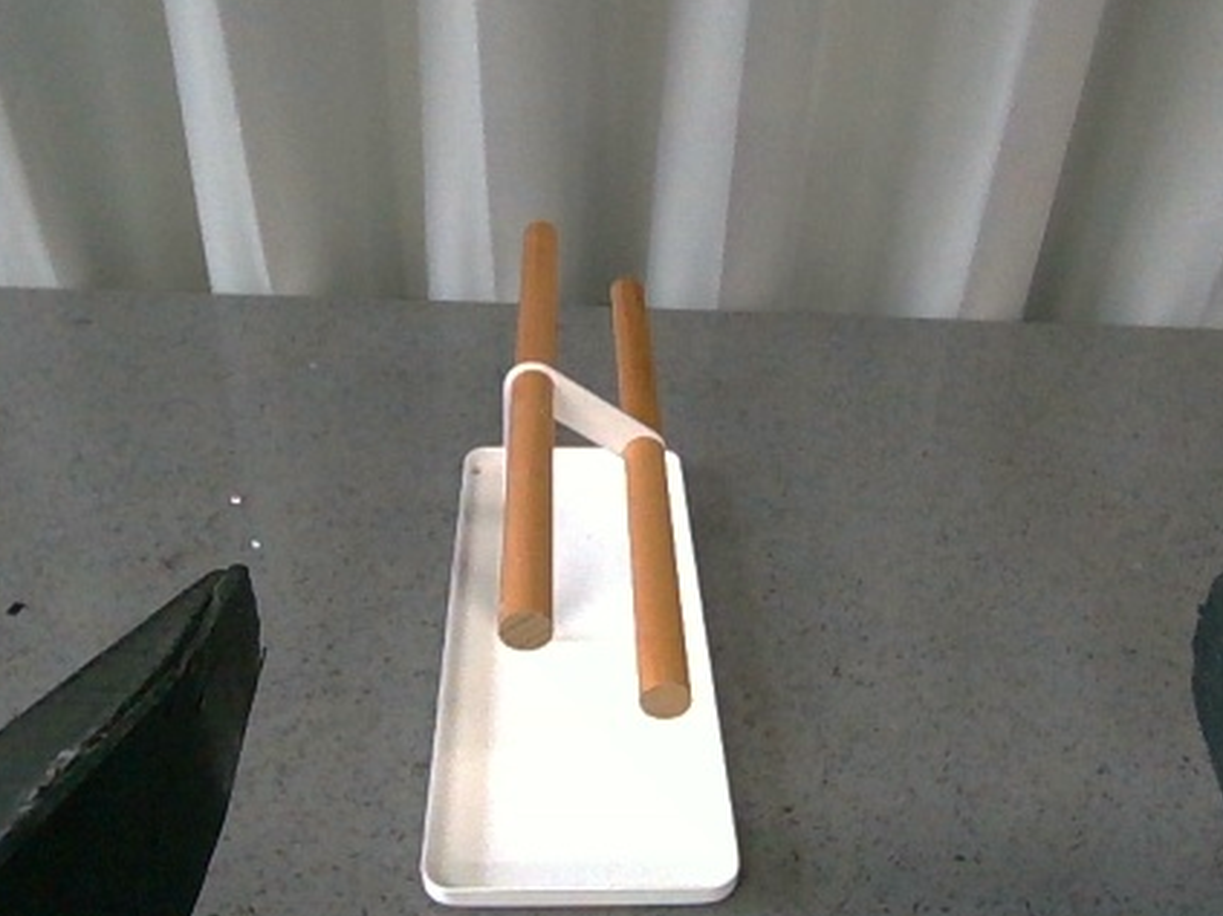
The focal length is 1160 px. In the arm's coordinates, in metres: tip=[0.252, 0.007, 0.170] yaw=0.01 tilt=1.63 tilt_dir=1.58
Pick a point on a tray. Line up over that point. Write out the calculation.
Tray: pixel (565, 778)
Going straight down, the gripper lands: below the image
Offset right in the image ≈ -0.016 m
Offset up in the image ≈ 0.228 m
Image right, in the arm's axes = (cos(yaw), sin(yaw)) = (cos(0.01), sin(0.01)) = (1.000, 0.010)
Image up, in the arm's axes = (-sin(yaw), cos(yaw)) = (-0.010, 1.000)
Move = offset right × image right + offset up × image up = -0.016 × (1.000, 0.010) + 0.228 × (-0.010, 1.000) = (-0.018, 0.228) m
Target = tip + move = (0.252, 0.007) + (-0.018, 0.228) = (0.234, 0.235) m
Length of the move = √((-0.018)² + 0.228²) = 0.229 m
Lined up before moving (within 0.02 m)? 0.229 ≥ 0.02, so no
